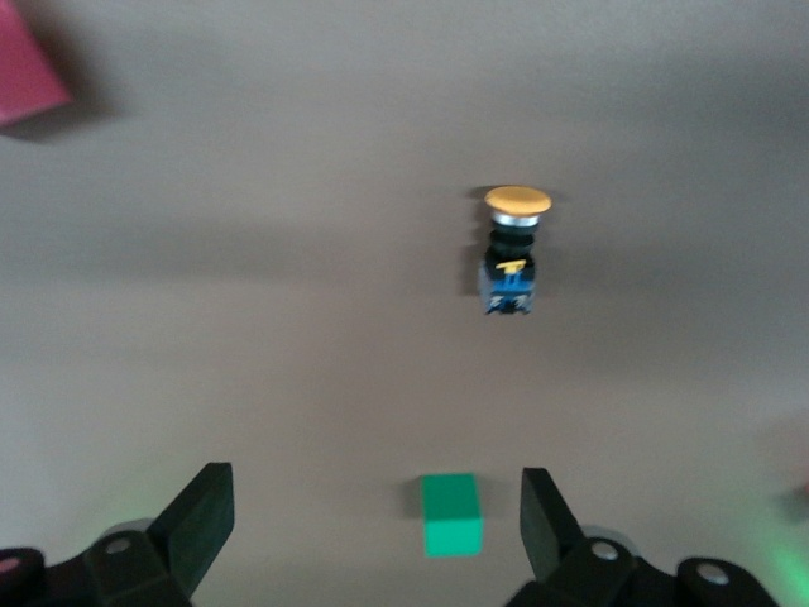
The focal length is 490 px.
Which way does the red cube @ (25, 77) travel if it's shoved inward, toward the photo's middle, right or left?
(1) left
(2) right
2
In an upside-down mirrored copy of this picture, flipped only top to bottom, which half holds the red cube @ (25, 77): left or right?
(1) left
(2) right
1
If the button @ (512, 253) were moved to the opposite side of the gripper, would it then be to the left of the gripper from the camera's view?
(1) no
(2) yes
2
